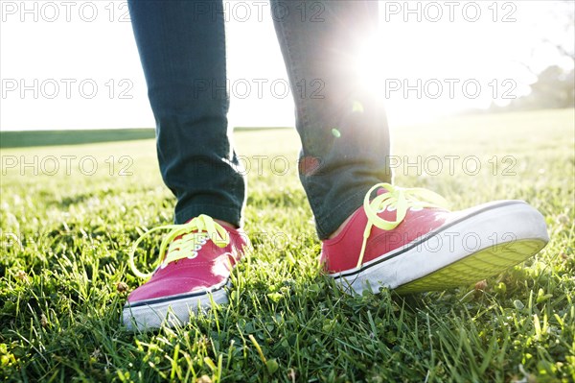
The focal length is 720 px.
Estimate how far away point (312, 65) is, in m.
0.786
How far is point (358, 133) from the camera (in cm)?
79.2
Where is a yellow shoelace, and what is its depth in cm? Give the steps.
Pixel: (184, 243)
Endpoints: (129, 261), (222, 227)
Apparent size = √((222 - 129)² + (261 - 227)²) = 99 px
True size ≈ 11.4 cm
Depth = focal length × true size / apparent size = 720 × 11.4 / 99 = 82.9 cm
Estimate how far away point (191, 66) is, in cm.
81.5
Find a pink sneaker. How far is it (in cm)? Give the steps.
Pixel: (429, 241)
Endpoints: (322, 251), (546, 231)
Apparent size = √((546 - 322)² + (251 - 231)²) = 225 px
True size ≈ 23.1 cm
Depth = focal length × true size / apparent size = 720 × 23.1 / 225 = 73.9 cm
